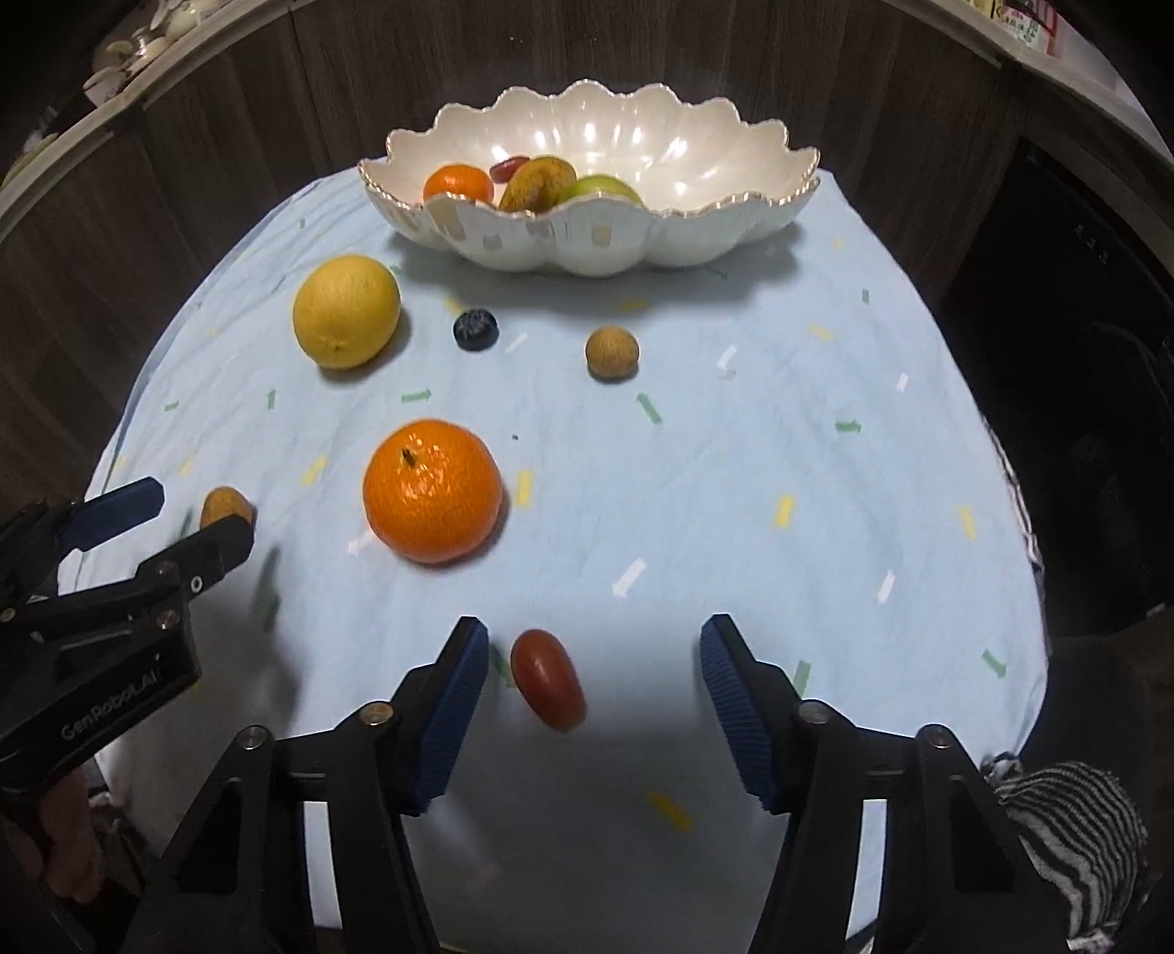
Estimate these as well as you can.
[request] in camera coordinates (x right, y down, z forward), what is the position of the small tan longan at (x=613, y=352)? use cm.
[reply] (0.8, -6.1, 17.5)
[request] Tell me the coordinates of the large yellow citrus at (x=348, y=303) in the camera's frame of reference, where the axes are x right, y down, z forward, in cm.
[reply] (-10.7, -8.8, 16.3)
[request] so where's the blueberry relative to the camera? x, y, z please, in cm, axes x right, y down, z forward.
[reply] (-5.4, -7.8, 19.1)
